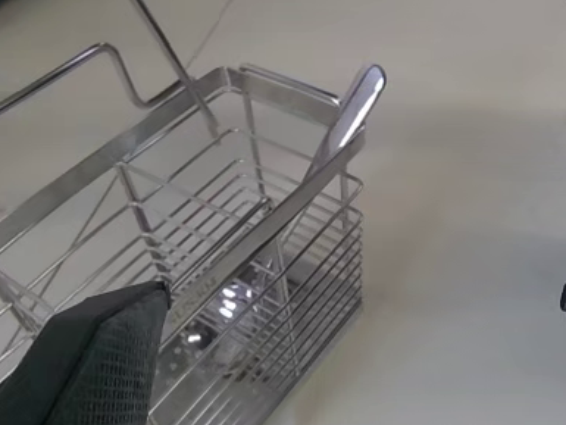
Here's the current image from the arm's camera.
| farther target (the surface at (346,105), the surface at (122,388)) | the surface at (346,105) |
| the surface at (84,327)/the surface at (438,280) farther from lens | the surface at (438,280) |
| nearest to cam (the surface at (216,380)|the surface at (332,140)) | the surface at (332,140) |
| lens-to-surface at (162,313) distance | 10.0cm |
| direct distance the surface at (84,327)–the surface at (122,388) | 1.2cm |
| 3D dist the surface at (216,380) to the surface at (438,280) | 14.6cm |
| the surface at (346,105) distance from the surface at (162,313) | 14.8cm |
